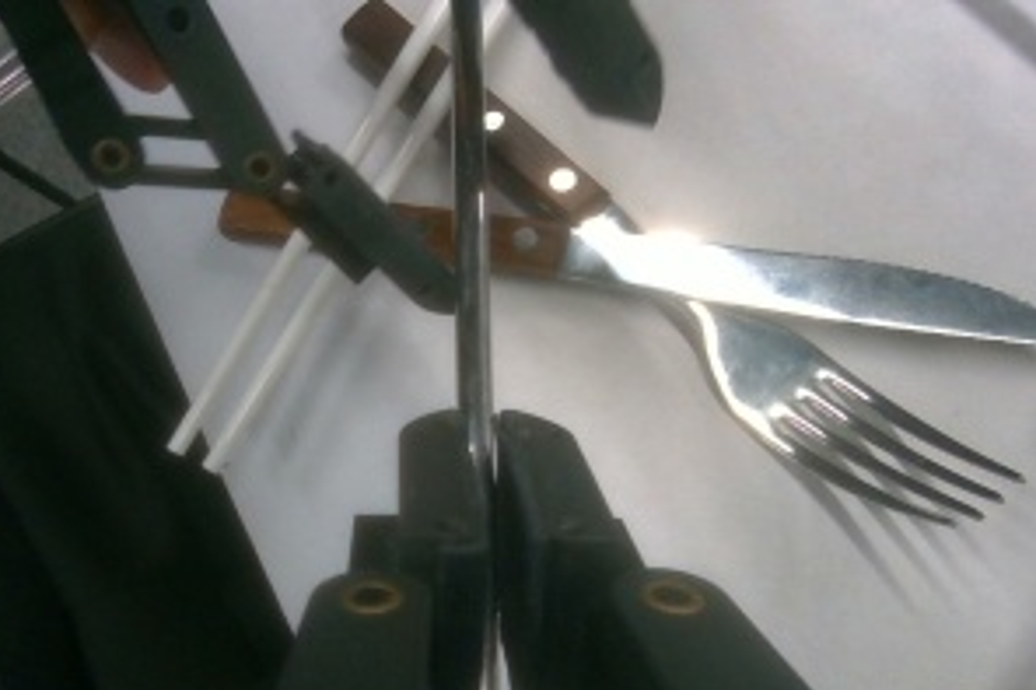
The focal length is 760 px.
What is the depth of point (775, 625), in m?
0.160
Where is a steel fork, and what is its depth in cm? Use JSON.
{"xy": [817, 415], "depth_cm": 16.6}
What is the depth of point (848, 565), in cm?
16.0
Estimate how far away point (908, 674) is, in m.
0.152
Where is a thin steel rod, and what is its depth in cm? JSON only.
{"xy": [470, 218], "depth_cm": 11.1}
